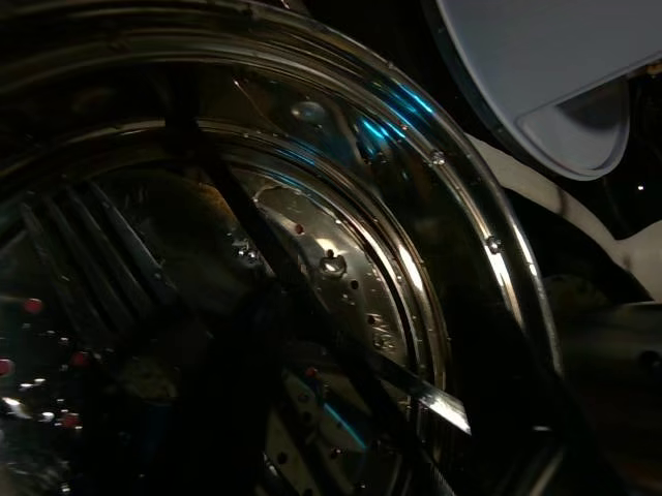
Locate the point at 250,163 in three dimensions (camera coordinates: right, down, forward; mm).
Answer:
(-28, -28, 142)

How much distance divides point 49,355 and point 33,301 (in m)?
0.015

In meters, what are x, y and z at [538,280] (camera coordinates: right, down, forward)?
(0.060, 0.010, 0.120)

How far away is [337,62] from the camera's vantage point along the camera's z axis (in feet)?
0.398

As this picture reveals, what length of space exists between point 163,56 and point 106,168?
0.125 ft

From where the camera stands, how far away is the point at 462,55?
0.209m

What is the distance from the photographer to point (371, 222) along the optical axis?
0.155 metres

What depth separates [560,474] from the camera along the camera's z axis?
76mm

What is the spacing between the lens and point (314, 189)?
0.496ft

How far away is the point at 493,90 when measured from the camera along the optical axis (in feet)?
0.701

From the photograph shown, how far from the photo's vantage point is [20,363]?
0.103 meters

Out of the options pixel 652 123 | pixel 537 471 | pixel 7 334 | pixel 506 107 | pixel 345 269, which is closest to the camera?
pixel 537 471

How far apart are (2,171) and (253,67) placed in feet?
0.232

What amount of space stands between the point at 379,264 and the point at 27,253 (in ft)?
0.353

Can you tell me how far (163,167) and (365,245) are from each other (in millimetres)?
74

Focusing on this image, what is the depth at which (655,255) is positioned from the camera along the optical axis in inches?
13.90

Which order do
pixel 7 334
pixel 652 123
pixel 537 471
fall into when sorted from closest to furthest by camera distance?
pixel 537 471, pixel 7 334, pixel 652 123

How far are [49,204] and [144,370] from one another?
5.2cm

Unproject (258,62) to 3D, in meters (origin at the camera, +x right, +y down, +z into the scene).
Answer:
(-0.021, -0.051, 0.116)

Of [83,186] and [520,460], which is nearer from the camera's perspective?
[520,460]

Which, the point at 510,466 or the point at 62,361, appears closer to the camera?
the point at 510,466

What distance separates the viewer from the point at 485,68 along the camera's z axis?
0.208 metres

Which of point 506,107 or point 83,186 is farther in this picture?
point 506,107
